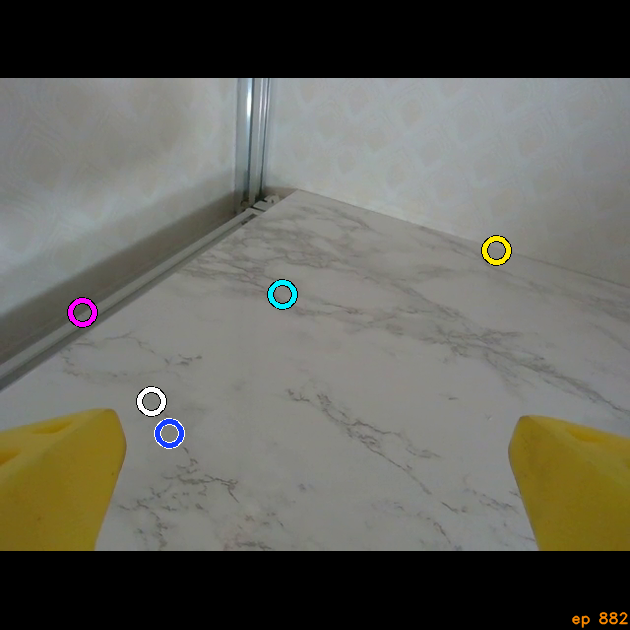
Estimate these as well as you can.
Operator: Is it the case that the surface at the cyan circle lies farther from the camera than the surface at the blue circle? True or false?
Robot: True
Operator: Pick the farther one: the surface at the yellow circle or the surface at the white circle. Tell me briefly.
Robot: The surface at the yellow circle is deeper.
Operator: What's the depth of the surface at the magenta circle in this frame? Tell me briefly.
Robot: It's about 305 mm away.
